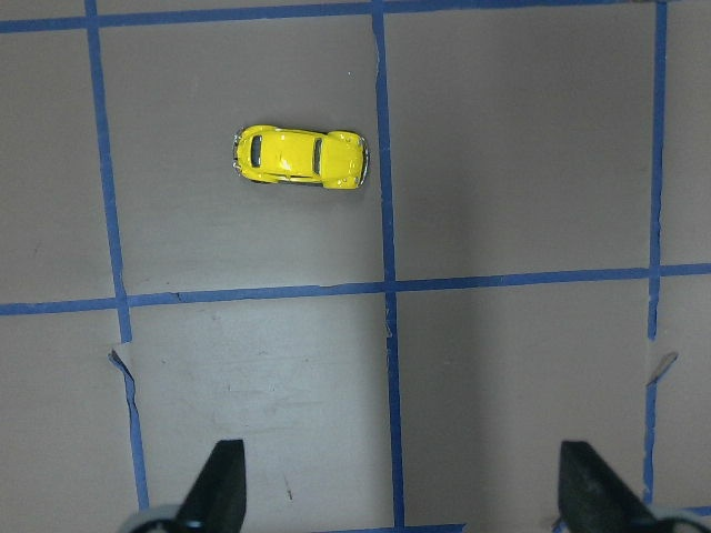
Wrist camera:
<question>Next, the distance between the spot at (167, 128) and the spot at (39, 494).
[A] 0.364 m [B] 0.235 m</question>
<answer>A</answer>
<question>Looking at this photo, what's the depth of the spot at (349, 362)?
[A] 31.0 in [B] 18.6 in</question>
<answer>B</answer>
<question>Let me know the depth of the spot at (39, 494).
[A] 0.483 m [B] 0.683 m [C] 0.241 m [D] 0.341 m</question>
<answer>A</answer>
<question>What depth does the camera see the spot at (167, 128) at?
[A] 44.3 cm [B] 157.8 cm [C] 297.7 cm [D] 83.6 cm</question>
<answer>A</answer>
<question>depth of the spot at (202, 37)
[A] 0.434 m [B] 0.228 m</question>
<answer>A</answer>
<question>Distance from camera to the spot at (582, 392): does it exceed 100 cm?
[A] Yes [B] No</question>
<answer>B</answer>
